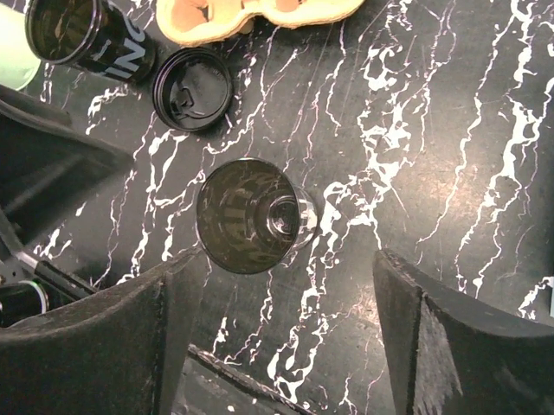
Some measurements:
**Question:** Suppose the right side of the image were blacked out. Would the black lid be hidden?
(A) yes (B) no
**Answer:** B

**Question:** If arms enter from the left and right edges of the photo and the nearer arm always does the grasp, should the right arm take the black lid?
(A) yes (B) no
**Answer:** B

